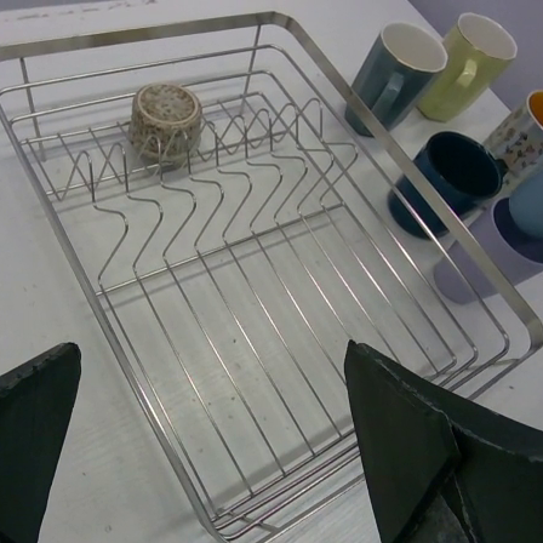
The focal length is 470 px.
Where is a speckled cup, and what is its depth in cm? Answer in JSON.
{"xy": [166, 124], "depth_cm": 42.7}
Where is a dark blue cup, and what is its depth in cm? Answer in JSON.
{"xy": [453, 163], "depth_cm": 53.4}
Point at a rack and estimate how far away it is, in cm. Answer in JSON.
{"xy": [230, 269], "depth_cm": 45.7}
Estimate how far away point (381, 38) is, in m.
0.51
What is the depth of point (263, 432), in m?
0.39
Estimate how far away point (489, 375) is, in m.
0.48
